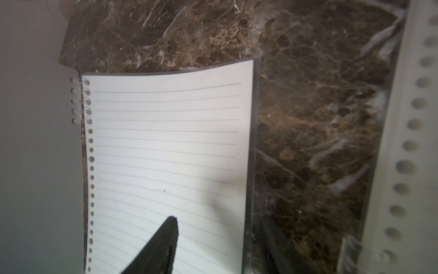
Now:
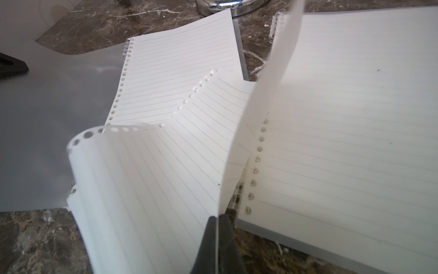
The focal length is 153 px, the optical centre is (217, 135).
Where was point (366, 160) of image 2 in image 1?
out of view
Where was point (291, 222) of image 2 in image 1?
out of view
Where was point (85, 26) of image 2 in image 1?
[92, 20]
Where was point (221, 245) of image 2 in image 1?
on the gripper
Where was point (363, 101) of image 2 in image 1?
out of view
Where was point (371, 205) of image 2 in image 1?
out of view
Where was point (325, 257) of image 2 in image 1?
out of view
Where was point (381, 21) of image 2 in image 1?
out of view
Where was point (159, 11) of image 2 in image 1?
out of view
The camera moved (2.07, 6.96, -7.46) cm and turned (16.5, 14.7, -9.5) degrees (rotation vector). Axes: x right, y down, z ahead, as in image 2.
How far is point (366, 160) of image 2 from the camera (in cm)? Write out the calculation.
Same point in image 1: out of view, so can't triangulate
Depth ≈ 12.2 cm
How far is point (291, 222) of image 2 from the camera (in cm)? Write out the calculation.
Same point in image 1: out of view, so can't triangulate
Depth ≈ 11.5 cm
